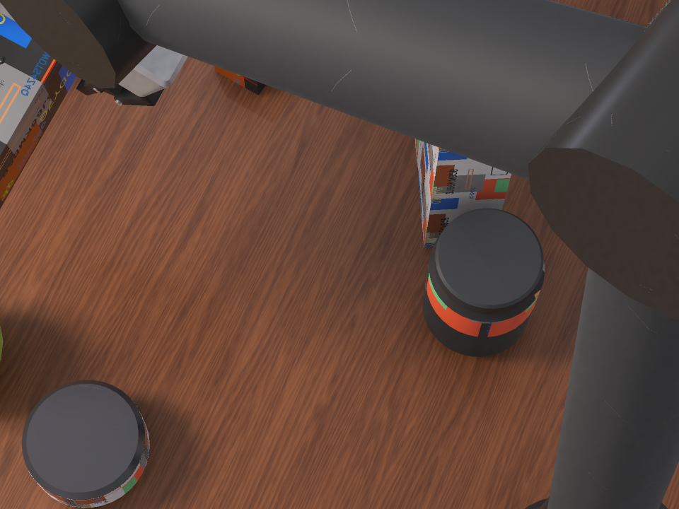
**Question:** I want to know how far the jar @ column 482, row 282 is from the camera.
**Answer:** 0.950 m.

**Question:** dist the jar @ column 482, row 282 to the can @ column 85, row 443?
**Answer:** 0.293 m.

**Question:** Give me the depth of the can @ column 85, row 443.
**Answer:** 0.977 m.

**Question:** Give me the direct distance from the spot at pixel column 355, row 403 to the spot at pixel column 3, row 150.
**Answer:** 0.326 m.

